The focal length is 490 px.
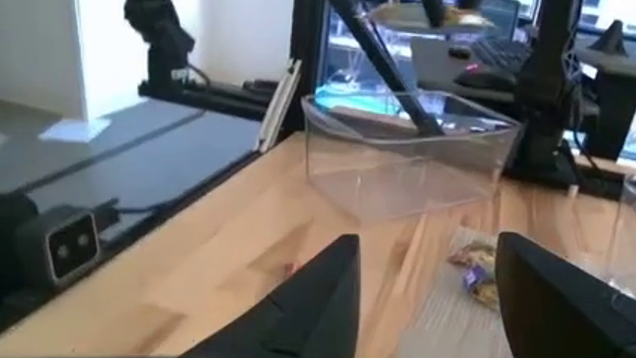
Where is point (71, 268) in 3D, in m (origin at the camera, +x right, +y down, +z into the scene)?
(-0.181, 0.066, 0.387)

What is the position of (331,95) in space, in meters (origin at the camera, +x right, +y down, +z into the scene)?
(0.021, -0.117, 0.686)

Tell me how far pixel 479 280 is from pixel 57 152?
243.6cm

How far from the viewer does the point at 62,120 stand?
2804 mm

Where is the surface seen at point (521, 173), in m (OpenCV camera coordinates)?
(0.286, -0.008, 0.656)

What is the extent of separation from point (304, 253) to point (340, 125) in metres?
0.136

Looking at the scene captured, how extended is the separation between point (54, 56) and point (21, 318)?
9.035ft

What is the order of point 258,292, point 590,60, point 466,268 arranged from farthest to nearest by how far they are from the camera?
point 590,60 > point 466,268 > point 258,292

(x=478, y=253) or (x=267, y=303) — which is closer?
(x=267, y=303)

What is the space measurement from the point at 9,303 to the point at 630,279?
50.9 cm

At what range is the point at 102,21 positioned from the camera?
109.74 inches

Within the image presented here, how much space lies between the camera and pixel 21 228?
1.200 ft

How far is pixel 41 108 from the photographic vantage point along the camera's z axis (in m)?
2.906

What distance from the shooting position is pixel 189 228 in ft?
1.587

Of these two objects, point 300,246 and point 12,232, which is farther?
point 300,246

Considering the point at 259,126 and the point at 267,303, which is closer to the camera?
the point at 267,303

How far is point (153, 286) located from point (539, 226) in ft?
1.343

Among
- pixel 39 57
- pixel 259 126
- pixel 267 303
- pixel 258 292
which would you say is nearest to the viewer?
pixel 267 303

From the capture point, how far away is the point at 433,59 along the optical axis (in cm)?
105.1

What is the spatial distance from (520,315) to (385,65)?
0.610 m

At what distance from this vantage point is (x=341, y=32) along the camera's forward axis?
0.697m

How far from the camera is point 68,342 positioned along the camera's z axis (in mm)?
344

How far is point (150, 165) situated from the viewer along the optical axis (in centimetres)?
238.2
